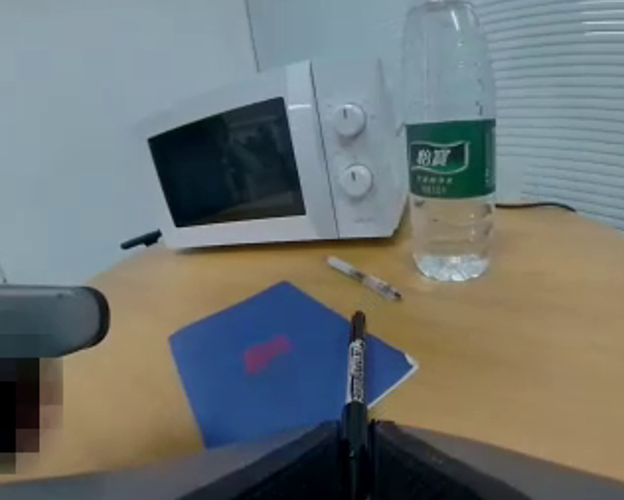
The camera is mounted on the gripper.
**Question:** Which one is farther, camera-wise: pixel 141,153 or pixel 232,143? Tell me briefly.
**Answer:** pixel 141,153

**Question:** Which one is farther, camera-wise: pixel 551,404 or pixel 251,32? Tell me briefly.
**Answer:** pixel 251,32

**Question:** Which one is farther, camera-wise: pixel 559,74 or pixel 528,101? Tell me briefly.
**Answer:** pixel 528,101

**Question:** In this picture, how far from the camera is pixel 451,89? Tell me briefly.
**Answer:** About 219 mm from the camera.

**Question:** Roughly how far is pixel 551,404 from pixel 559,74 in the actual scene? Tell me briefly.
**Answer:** About 664 mm.

